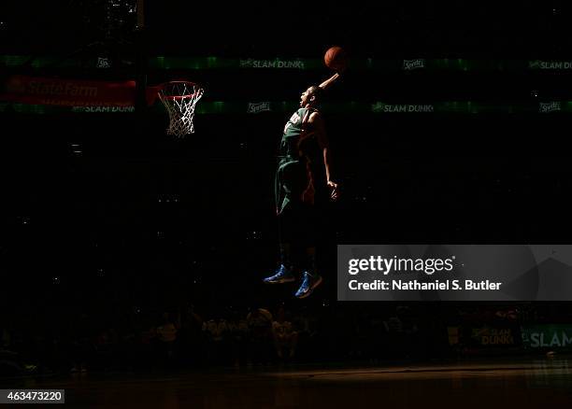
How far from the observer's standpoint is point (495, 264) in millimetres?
20359

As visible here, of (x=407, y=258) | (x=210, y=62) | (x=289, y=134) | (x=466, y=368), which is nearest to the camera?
(x=289, y=134)

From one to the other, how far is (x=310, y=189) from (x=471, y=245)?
1268 centimetres

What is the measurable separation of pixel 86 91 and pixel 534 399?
9.93 metres

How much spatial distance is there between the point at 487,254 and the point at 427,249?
4.68ft

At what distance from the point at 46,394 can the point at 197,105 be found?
15.6 meters

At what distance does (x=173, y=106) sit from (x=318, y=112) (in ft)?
24.1

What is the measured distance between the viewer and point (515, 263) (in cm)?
2048

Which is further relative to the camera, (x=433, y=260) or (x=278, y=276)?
(x=433, y=260)

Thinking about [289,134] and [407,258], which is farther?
[407,258]

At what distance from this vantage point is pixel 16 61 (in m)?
21.9

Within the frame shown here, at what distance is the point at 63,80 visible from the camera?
15734 millimetres

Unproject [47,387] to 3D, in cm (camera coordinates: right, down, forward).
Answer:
(-332, 255, 1240)

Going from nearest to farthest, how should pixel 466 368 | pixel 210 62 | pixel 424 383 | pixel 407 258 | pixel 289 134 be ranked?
pixel 289 134, pixel 424 383, pixel 466 368, pixel 407 258, pixel 210 62

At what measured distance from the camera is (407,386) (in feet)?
36.7

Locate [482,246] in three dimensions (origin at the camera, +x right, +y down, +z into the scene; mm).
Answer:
(4480, 968, 20328)

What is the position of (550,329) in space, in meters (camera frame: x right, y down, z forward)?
(5.92, 2.80, 20.02)

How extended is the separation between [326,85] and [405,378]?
5683mm

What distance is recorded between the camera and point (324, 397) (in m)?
9.84

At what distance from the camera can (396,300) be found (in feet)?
65.0

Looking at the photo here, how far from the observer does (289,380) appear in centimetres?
1254

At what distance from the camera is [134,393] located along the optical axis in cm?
1105

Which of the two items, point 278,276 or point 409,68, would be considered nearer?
point 278,276
